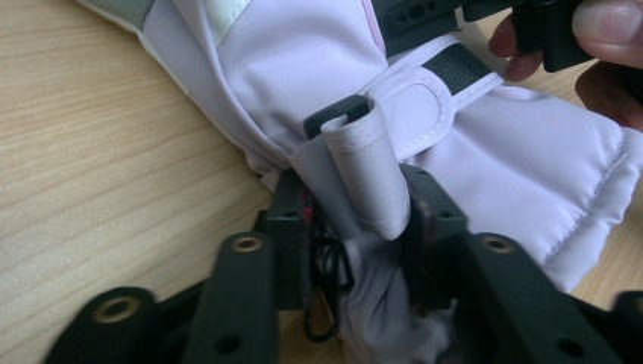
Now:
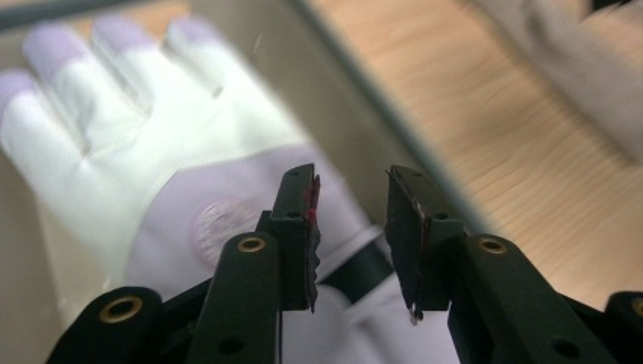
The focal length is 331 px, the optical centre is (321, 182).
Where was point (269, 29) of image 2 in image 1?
out of view
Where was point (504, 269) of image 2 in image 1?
on the gripper
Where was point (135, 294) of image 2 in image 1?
on the gripper
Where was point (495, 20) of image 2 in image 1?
out of view
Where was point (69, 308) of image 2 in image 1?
out of view
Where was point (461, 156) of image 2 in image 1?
[114, 109]
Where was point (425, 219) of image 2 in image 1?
on the gripper
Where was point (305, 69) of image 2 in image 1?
out of view
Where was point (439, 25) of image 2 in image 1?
out of view
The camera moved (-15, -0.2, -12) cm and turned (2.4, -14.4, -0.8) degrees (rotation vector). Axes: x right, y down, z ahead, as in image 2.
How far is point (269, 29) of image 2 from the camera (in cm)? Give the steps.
In image 1: out of view, so can't triangulate
Depth ≈ 21.4 cm
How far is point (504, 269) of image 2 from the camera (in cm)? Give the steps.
In image 1: it moves with the camera, so can't triangulate
Depth ≈ 6.2 cm
